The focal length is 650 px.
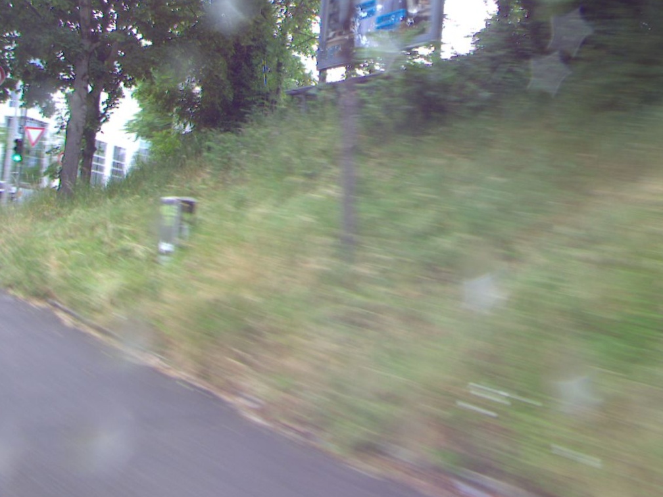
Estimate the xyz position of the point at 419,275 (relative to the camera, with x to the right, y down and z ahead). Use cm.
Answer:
(73, 21, 539)

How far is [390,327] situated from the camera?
16.5 ft

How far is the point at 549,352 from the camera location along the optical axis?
4.02 m

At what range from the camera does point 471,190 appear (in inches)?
291

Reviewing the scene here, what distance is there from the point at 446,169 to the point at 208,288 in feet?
11.0

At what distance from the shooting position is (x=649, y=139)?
6.46 metres

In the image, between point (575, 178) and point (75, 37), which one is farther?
point (75, 37)

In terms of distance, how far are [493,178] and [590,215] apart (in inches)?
65.4

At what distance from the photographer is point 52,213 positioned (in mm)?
13637

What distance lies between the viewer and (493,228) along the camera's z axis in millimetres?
6151

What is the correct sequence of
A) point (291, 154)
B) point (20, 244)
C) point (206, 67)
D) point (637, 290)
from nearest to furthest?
point (637, 290) → point (20, 244) → point (291, 154) → point (206, 67)

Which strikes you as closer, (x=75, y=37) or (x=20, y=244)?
(x=20, y=244)

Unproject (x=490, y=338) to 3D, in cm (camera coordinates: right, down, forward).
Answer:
(105, 57, 426)

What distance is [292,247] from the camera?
23.0 ft

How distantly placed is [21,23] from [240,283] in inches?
495

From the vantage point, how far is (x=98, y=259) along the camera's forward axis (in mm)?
7841

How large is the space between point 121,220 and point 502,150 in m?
6.32

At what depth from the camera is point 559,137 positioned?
288 inches

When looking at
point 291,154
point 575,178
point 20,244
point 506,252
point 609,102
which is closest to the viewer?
point 506,252

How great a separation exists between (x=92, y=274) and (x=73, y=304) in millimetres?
583

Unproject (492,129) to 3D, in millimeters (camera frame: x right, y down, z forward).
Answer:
(2176, -1543, 8585)

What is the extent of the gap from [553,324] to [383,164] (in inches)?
233

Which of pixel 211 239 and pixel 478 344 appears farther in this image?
pixel 211 239
